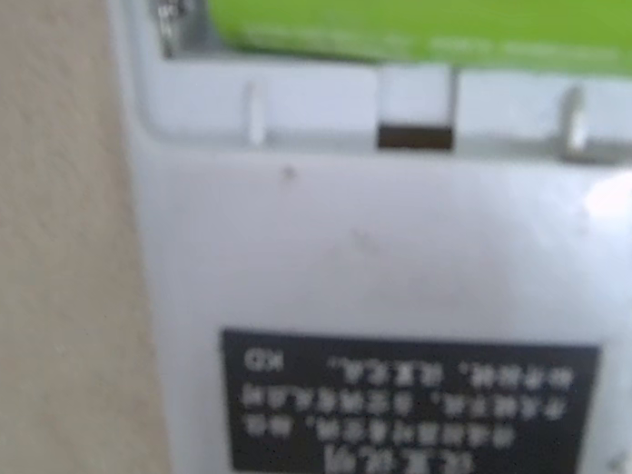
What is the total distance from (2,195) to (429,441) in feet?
0.193

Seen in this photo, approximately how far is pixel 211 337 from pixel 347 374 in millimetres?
14

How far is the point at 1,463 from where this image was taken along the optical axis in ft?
0.330

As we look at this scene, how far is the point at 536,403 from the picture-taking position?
0.196 feet

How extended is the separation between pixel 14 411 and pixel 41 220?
31 mm

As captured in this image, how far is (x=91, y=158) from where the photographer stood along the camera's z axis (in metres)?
0.077

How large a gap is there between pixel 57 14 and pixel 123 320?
0.037 m

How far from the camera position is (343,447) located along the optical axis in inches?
2.53

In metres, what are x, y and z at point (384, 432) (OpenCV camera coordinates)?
(0.007, 0.019, 0.063)

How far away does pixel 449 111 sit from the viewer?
2.04 inches

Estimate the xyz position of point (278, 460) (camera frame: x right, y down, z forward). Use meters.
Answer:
(-0.004, 0.022, 0.066)

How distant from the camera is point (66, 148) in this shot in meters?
0.077

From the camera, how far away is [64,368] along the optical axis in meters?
0.091

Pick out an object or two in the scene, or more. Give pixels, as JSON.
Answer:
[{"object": "white remote", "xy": [400, 273]}]

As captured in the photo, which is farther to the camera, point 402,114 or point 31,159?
point 31,159

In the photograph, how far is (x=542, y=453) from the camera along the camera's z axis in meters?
0.062
